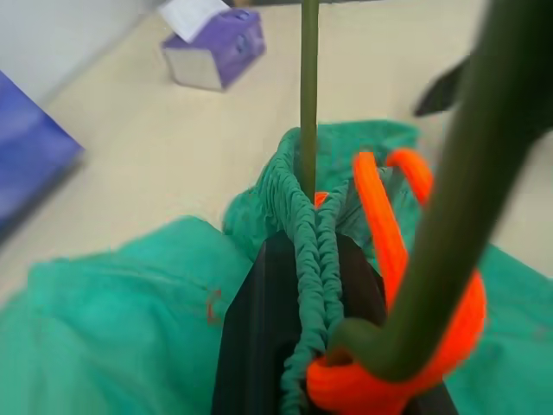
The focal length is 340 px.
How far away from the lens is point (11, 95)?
1.100ft

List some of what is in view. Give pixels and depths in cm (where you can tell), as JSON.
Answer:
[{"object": "orange drawstring", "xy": [381, 216], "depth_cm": 6.1}, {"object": "wire", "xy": [457, 182]}]

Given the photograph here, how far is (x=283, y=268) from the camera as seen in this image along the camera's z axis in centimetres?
6.4

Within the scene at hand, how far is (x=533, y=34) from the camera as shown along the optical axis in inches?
1.37

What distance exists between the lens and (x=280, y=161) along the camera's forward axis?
0.097m

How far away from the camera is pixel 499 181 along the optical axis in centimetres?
4.1

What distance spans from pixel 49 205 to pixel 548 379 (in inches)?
17.42

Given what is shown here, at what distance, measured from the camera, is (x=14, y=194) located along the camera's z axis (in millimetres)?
323

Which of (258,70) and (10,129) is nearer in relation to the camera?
(10,129)

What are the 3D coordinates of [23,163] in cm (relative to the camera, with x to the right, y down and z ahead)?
(-25.1, -4.4, 33.3)

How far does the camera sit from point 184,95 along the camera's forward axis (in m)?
0.479

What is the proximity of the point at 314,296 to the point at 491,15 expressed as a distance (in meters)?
0.046

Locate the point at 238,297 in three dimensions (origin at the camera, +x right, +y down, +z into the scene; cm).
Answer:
(-0.7, 1.7, 6.4)

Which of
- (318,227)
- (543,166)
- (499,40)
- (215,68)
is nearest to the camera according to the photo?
(499,40)

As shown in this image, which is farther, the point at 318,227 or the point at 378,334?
the point at 318,227

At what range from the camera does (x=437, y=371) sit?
0.048m

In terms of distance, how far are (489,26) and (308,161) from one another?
5.5 cm

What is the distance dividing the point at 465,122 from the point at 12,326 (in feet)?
0.570
